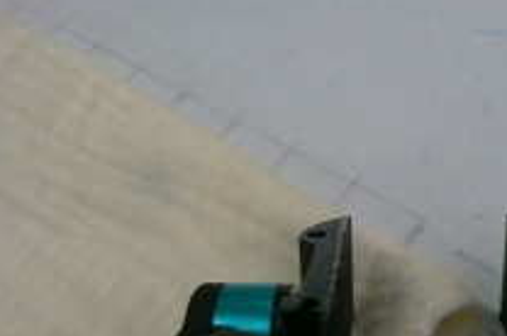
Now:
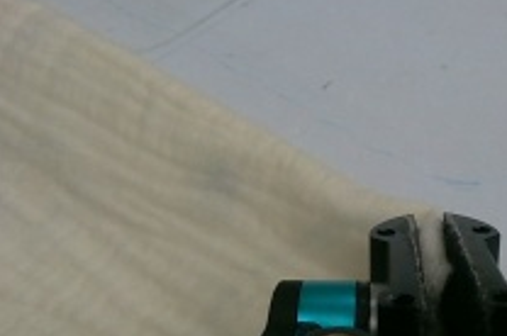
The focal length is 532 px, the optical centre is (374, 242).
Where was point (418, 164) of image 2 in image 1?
[454, 21]
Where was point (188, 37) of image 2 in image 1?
out of view
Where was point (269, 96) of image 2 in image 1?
out of view
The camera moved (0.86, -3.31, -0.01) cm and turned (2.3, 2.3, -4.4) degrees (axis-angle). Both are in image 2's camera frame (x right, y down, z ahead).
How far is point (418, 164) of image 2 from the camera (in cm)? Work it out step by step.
In image 1: (454, 21)
Lens distortion: small
With the camera's turn undone = (454, 21) rotated by (-2.3, -2.3, 4.4) degrees = (447, 53)
Disparity in y = 53 - 164 = -111 px
Pixels from centre = 53 - 242 = -189 px
Depth = (focal length × move down - pixels from centre × move ahead) / disparity = (532 × (-3.31) - (-189) × (-0.01)) / (-111) = (-1760.92 - 1.89) / (-111) = -1762.81 / (-111) = 15.9 cm
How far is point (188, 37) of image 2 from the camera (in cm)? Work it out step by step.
In image 1: out of view, so can't triangulate
Depth by eye ≈ 18.8 cm
